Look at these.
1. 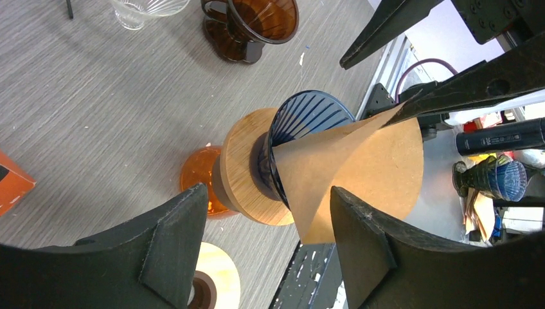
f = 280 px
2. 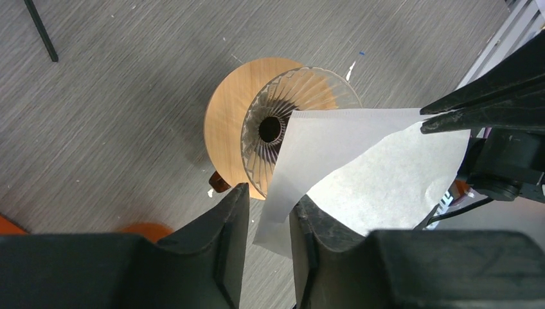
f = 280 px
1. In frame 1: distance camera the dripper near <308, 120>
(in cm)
22.2
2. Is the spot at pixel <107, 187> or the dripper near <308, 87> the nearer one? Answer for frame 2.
dripper near <308, 87>
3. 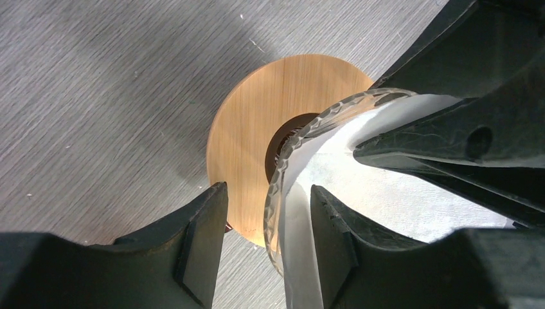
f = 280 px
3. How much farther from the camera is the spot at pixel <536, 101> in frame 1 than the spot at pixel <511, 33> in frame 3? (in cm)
26.0
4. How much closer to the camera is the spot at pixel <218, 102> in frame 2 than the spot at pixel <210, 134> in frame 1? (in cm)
14.2
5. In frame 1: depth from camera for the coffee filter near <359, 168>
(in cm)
16.8
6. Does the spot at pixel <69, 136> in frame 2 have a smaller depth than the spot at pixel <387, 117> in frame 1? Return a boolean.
false
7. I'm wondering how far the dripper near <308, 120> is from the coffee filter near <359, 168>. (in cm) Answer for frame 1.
6.9
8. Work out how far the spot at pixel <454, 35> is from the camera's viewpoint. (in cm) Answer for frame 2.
41.2
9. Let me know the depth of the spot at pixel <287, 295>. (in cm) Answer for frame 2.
37.1
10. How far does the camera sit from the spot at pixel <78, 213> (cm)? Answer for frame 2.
27.6
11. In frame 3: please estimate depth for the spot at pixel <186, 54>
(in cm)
21.5
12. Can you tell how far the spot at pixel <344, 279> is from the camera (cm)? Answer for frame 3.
7.9
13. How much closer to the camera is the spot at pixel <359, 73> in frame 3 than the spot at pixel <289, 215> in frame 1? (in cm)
7.2
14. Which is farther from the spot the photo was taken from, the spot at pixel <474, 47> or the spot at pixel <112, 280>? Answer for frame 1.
spot at pixel <474, 47>
